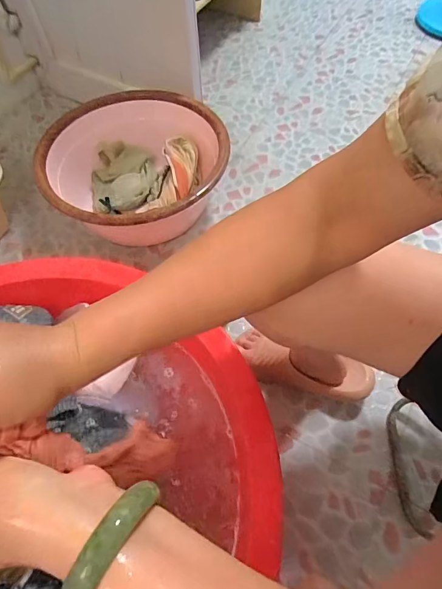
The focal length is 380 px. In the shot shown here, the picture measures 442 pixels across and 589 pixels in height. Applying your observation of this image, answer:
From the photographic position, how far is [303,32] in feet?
4.39

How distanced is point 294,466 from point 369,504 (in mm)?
127

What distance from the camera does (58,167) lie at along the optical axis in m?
0.91

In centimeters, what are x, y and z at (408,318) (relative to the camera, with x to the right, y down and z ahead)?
(17.4, 2.2, 35.6)

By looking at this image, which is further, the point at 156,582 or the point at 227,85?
the point at 227,85

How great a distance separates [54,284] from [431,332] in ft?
1.83

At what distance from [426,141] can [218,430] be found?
0.49m

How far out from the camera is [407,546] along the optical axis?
57.6 cm

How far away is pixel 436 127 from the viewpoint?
0.640 feet

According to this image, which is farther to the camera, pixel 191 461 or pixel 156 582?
pixel 191 461

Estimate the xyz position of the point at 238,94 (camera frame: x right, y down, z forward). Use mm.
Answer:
(54, -602, 1155)

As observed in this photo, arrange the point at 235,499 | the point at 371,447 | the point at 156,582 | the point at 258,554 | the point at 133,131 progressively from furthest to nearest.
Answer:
the point at 133,131
the point at 371,447
the point at 235,499
the point at 258,554
the point at 156,582

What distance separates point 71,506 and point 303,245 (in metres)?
0.20

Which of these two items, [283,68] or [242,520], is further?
[283,68]

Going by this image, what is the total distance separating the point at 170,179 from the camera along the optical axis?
2.952 feet

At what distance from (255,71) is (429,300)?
112.0 centimetres

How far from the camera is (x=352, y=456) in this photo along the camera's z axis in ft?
2.13

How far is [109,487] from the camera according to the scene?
0.22 meters

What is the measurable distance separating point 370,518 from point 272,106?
1056 millimetres

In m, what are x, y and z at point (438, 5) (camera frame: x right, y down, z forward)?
(0.762, -1.013, 1.344)

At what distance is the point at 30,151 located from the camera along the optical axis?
106.2 cm

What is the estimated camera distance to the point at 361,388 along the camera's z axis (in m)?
0.64

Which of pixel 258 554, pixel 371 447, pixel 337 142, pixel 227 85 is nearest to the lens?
pixel 258 554
